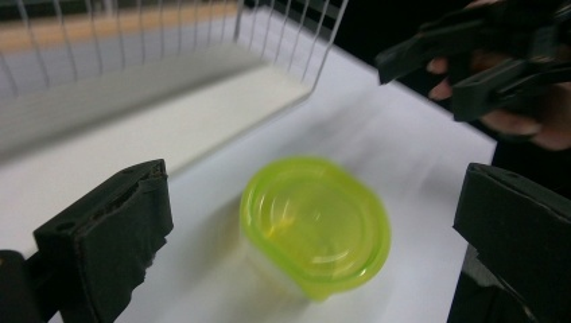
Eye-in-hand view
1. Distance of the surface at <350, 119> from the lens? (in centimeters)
40.0 cm or so.
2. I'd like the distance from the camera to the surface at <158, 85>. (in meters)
The camera is 0.324 m from the surface at <158, 85>.
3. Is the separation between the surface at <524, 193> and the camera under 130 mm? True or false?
true
